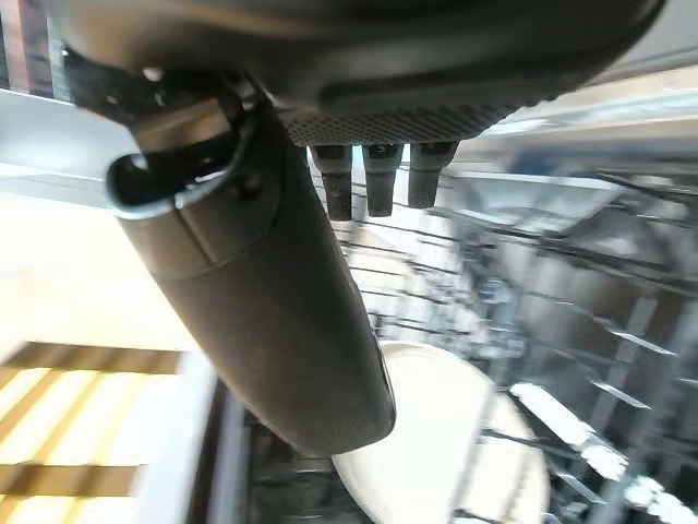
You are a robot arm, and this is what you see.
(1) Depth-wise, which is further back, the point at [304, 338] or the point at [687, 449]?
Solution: The point at [687, 449].
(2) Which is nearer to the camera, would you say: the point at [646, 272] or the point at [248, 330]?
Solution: The point at [248, 330].
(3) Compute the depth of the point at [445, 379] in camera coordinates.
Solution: 36.1 cm.
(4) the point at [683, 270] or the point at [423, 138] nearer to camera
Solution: The point at [423, 138].
